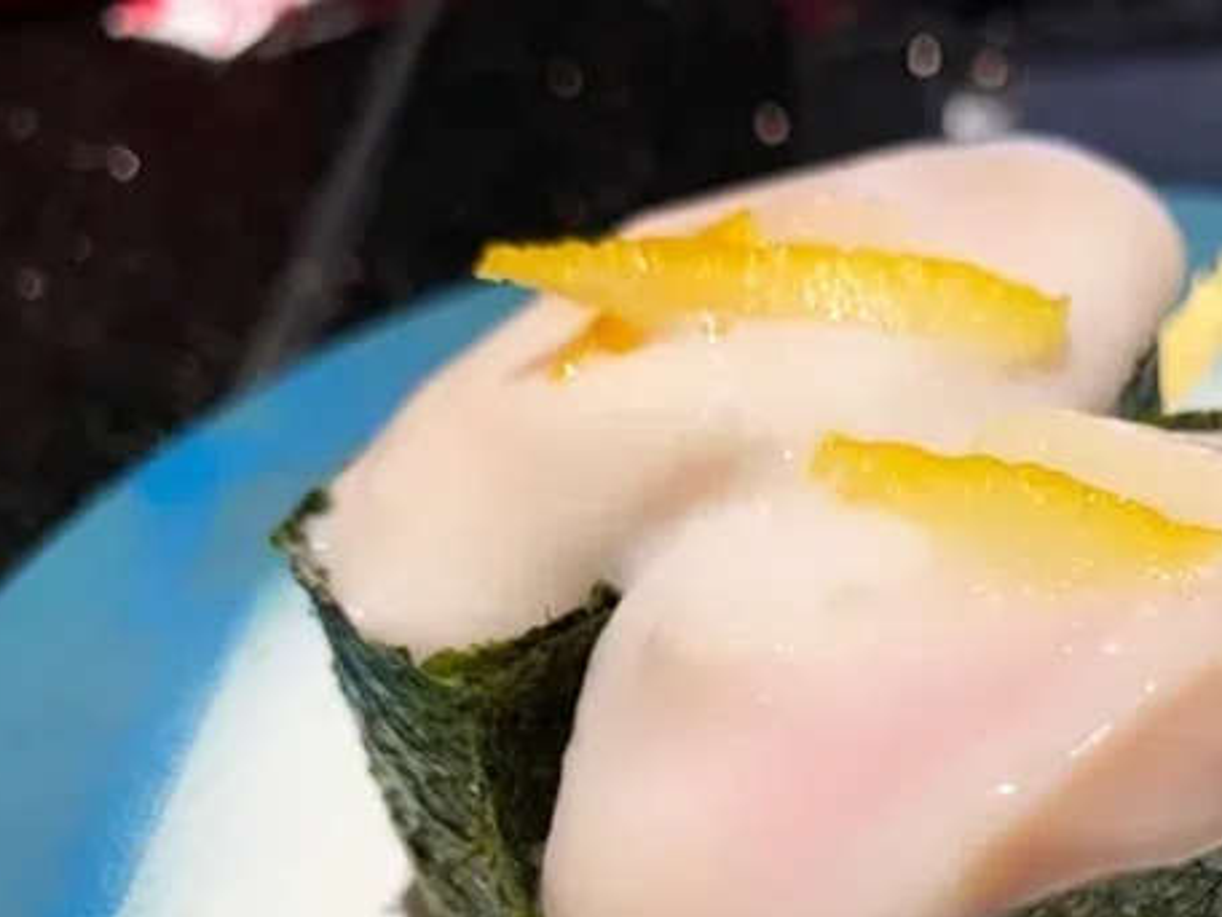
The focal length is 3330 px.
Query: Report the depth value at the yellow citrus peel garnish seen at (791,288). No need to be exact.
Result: It's about 178 mm away.
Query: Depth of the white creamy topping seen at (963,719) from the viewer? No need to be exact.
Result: Somewhere near 155 mm.
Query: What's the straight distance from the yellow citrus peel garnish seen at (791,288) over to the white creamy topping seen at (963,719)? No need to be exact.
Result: I'd say 33 mm.
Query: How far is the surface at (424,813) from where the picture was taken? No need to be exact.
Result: Somewhere near 179 mm.
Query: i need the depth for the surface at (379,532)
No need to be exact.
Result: I'd say 174 mm.
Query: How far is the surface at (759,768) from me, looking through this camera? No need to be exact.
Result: The surface at (759,768) sits about 155 mm away.
